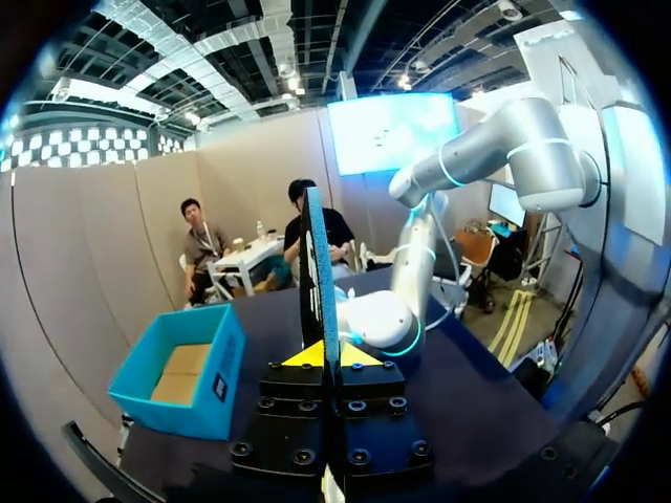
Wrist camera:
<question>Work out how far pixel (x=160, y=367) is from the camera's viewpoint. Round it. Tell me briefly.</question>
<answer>Somewhere near 48 centimetres.</answer>
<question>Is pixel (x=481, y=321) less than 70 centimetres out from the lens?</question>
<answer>no</answer>
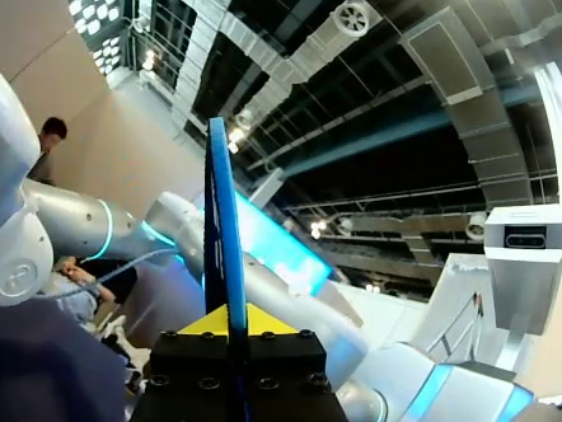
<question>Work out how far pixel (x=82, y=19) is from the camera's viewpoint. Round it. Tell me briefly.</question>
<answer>Somewhere near 357 centimetres.</answer>
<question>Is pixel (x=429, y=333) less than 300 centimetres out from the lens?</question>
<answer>yes</answer>
